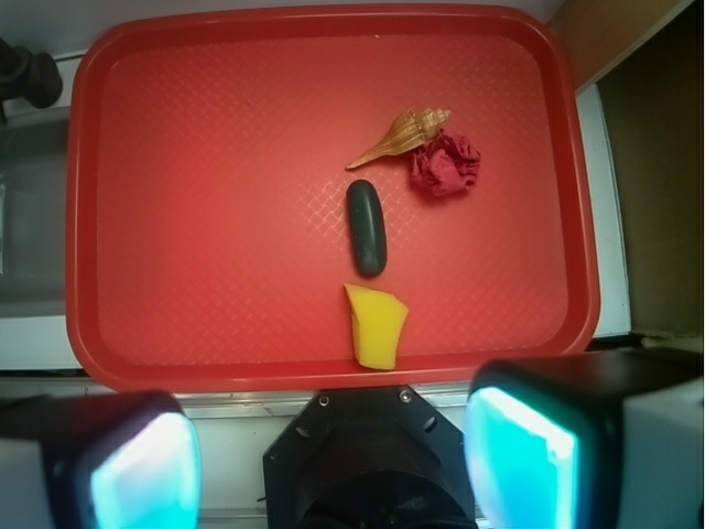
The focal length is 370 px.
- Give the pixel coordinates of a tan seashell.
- column 403, row 137
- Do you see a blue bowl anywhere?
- Nope.
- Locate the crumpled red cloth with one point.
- column 446, row 165
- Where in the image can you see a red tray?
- column 165, row 219
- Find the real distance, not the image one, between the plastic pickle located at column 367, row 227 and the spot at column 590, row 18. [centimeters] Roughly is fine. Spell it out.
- Twenty-three centimetres.
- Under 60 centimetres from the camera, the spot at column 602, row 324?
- Yep.
